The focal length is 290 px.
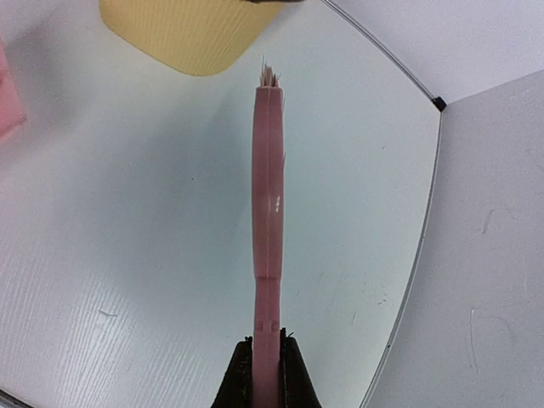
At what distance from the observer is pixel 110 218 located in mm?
258

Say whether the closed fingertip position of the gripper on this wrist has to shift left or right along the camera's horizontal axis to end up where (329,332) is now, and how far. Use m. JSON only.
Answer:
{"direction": "right", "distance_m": 0.083}

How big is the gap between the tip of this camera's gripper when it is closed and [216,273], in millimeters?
211

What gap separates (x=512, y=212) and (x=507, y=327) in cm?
17.3

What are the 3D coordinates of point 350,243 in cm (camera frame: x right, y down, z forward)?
(11.3, 5.2, 37.8)

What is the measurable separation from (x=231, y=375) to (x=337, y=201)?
32.6 cm

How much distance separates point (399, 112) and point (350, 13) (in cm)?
21.7

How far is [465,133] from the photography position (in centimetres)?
47.7

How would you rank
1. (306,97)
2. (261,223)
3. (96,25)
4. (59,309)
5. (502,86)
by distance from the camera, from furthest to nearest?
(502,86) > (306,97) > (96,25) > (59,309) > (261,223)

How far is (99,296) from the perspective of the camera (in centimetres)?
24.4

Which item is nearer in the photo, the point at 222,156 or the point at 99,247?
the point at 99,247

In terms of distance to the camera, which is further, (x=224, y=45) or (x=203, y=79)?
(x=203, y=79)

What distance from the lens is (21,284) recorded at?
0.209 meters

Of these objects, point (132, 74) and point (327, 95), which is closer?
point (132, 74)

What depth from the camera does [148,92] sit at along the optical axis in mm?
285

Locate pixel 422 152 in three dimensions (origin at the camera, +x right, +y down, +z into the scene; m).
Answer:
(0.288, -0.095, 0.478)

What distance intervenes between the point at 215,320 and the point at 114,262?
0.396ft

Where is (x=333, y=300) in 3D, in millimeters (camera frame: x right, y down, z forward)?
(87, 123, 356)

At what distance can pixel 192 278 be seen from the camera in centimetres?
28.6

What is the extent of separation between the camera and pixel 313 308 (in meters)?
0.342

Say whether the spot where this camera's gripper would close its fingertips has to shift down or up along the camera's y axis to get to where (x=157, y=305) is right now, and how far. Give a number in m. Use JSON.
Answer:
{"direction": "down", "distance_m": 0.049}

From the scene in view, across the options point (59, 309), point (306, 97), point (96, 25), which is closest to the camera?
point (59, 309)

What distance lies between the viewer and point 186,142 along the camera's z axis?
0.299 metres

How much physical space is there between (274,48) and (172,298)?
340 mm

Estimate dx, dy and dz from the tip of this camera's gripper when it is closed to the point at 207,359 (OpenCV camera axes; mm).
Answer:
(-62, 115, 187)

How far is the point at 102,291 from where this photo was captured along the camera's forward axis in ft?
0.805

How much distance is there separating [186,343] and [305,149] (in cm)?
26.8
